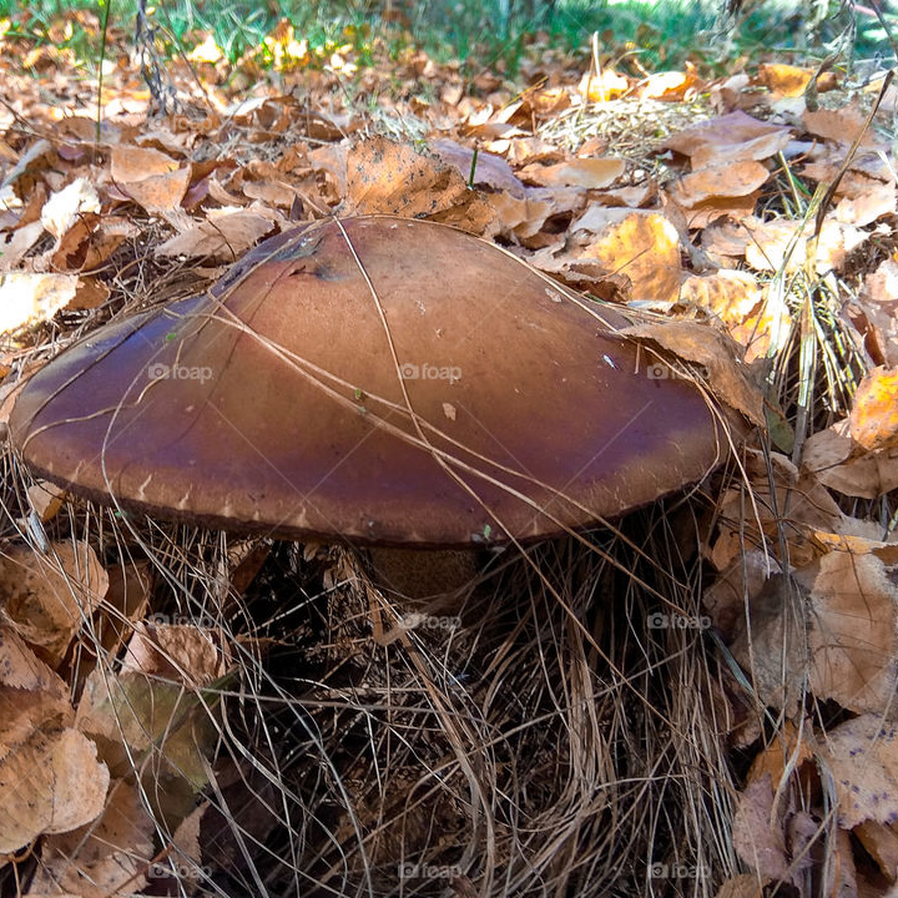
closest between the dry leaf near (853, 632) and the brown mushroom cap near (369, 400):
The brown mushroom cap
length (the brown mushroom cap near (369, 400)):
13.3 cm
